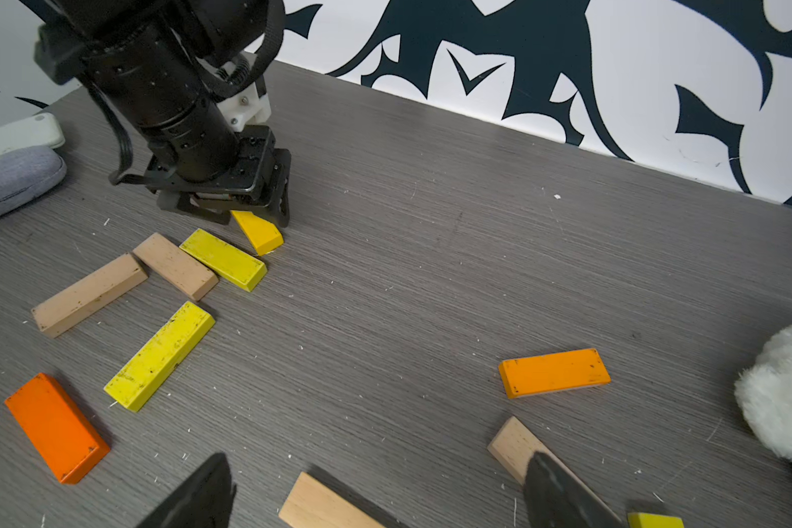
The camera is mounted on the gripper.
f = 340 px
What's the distance from the claw tips to the tan plank at (185, 272)? Answer in a sentence.
The distance from the fingertips to the tan plank at (185, 272) is 12.6 in.
how far do I still have to push forward to be even with the short yellow block at (147, 369)
Answer in a sentence.
The forward distance from the fingertips along the approach axis to the short yellow block at (147, 369) is 6.2 in.
Is the orange block at (60, 430) right of the gripper or left of it? Answer in a sentence.
To bring the tool in line with the orange block at (60, 430), nudge it left.
depth of the orange block at (60, 430)
Answer in a sentence.
The range from the camera to the orange block at (60, 430) is 10.1 in.
How far to the side of the end effector does the short yellow block at (147, 369) lie? Answer in a sentence.
The sideways correction needed to align the end effector with the short yellow block at (147, 369) is 8.0 in left.
